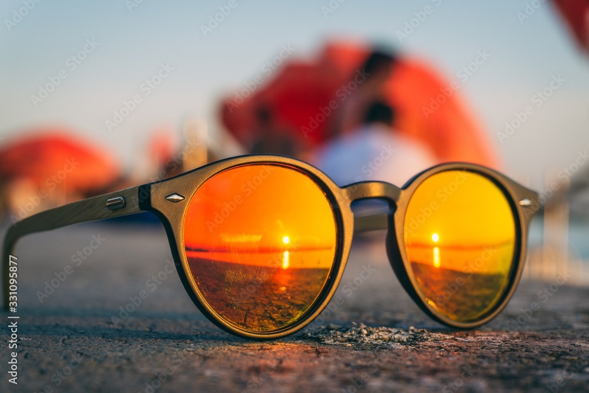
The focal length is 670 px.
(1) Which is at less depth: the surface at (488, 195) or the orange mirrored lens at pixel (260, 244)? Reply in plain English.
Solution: The orange mirrored lens at pixel (260, 244) is nearer the lens.
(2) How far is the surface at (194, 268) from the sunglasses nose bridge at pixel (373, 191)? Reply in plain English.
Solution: About 57 millimeters.
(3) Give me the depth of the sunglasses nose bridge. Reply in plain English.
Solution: Approximately 199 millimeters.
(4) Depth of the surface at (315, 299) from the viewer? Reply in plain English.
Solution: 193 millimeters, roughly.
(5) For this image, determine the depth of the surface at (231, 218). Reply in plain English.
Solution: Its depth is about 187 millimeters.
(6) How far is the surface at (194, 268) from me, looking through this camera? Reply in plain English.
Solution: Around 182 millimeters.
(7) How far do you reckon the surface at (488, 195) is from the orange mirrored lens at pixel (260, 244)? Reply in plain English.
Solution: They're about 81 millimeters apart.
